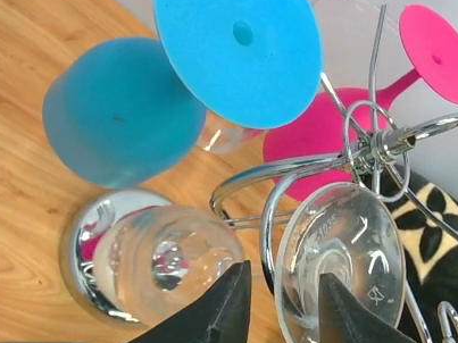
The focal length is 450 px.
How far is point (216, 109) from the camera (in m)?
0.15
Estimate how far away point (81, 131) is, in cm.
22.4
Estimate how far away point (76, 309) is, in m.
0.42
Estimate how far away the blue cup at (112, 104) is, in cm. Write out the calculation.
Real span ≈ 6.9 cm
Opposite edges: (80, 57), (159, 172)
Span in pixels = √((159 − 80)² + (172 − 57)²) = 140 px
Distance = focal length × real span ÷ span in pixels = 450 × 6.9 ÷ 140 = 22.2 cm
